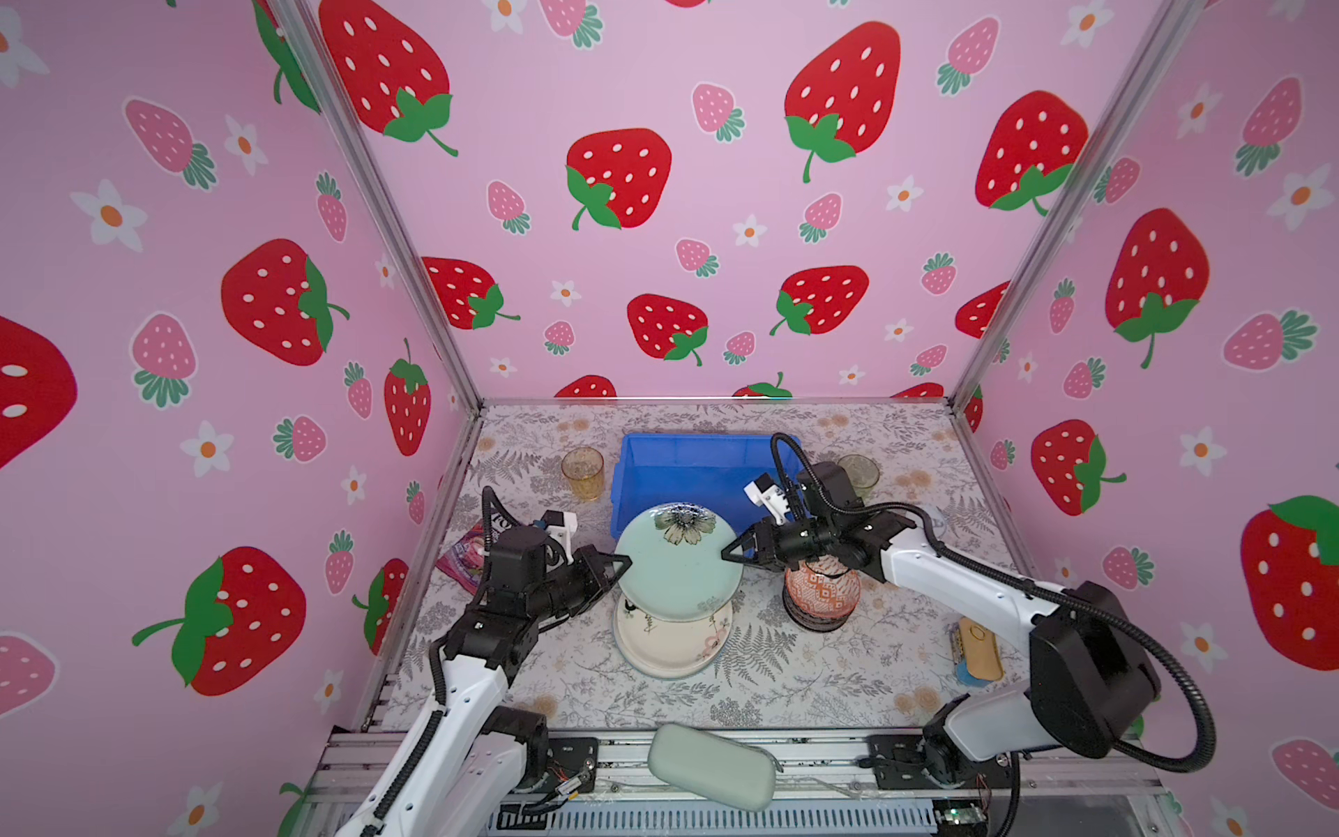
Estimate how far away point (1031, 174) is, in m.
0.87
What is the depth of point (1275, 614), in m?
0.59
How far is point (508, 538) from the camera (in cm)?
61.7
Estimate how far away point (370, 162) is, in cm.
83.2
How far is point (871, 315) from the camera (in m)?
1.10
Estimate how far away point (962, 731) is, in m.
0.63
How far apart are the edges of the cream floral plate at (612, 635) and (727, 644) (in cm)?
19.4
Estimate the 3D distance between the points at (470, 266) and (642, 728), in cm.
89.7
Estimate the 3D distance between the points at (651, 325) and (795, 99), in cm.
49.2
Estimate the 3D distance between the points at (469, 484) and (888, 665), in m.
0.89
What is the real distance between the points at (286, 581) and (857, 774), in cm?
85.8
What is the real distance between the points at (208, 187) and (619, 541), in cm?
66.4
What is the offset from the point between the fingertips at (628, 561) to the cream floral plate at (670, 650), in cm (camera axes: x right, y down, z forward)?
6.4, 16.0, 5.6
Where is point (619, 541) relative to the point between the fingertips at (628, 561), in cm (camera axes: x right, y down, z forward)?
-1.5, -2.8, 1.3
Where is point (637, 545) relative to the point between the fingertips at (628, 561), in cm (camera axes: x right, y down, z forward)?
1.2, -1.8, 2.8
